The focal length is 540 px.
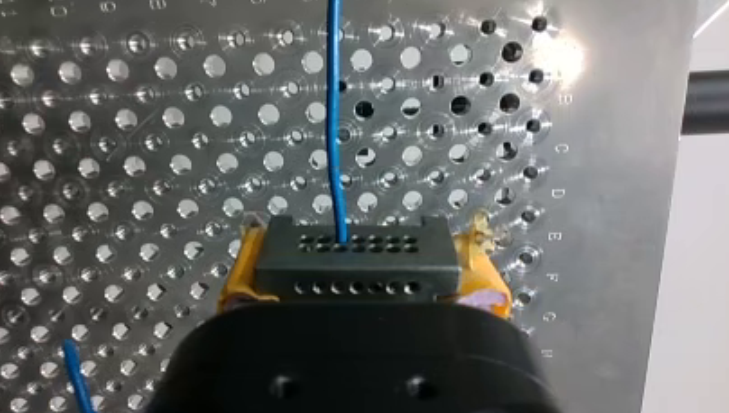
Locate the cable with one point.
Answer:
(334,109)

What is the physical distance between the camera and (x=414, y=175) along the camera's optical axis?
0.838 ft

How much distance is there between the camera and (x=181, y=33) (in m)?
0.224

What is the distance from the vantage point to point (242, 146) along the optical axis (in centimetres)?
23.8

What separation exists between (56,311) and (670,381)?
337 millimetres

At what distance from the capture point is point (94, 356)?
0.265 m

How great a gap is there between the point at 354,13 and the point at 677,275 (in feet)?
0.735

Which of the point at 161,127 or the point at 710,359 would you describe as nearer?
the point at 161,127

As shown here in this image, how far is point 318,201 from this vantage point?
0.249m

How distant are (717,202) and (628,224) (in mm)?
63

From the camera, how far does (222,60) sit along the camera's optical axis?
227mm

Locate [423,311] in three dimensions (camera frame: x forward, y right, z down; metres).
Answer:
(0.087, 0.009, 0.017)

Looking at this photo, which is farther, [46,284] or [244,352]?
[46,284]

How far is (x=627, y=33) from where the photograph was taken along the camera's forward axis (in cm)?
23.9

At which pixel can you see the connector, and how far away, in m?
(350,258), 0.111 m

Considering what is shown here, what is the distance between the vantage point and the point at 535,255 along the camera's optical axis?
27.1cm

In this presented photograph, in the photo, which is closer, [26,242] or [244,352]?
[244,352]

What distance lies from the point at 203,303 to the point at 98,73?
11.2cm

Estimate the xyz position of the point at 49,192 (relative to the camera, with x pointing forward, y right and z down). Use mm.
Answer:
(241, -140, -6)
